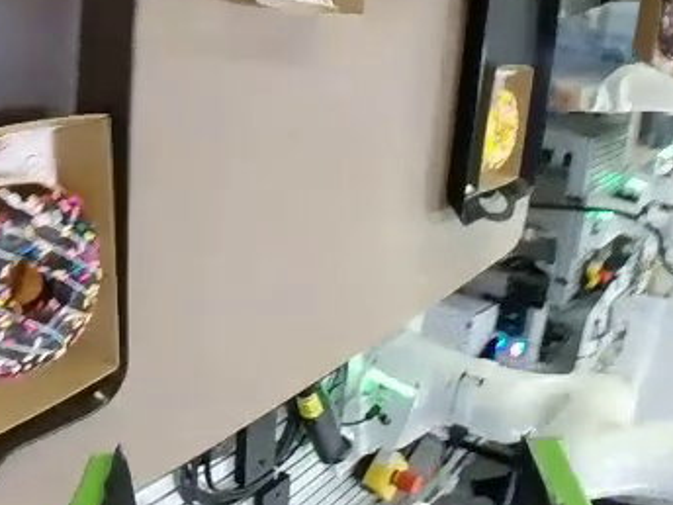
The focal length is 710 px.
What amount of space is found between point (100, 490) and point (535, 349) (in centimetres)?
267.8

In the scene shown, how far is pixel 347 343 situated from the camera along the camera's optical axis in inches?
26.80

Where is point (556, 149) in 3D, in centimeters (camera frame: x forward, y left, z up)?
(250.5, -81.1, 37.4)

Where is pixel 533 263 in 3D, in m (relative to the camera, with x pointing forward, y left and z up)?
(2.599, -0.740, -0.043)

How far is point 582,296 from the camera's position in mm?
2682

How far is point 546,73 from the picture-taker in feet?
3.15

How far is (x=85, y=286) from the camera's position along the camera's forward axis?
0.33 m

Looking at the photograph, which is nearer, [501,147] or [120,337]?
[120,337]

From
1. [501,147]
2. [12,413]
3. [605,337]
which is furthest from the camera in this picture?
[605,337]

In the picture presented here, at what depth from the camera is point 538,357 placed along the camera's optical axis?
2.65 meters

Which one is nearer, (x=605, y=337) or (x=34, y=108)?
(x=34, y=108)

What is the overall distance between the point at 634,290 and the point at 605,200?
2.047 feet

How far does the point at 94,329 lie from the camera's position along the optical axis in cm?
36.3

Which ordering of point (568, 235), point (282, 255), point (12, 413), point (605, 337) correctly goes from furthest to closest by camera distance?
point (605, 337) > point (568, 235) > point (282, 255) > point (12, 413)

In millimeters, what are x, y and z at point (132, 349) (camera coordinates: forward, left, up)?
(434, 129, -62)

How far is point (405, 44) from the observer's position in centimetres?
63.5

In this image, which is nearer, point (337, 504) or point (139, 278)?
point (139, 278)

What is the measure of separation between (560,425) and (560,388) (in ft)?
0.22

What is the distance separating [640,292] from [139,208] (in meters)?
2.80

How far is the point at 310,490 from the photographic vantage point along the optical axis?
40.85 inches

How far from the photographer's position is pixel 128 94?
0.34 metres

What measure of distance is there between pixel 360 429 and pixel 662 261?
5.714ft

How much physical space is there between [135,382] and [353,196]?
26.5 centimetres
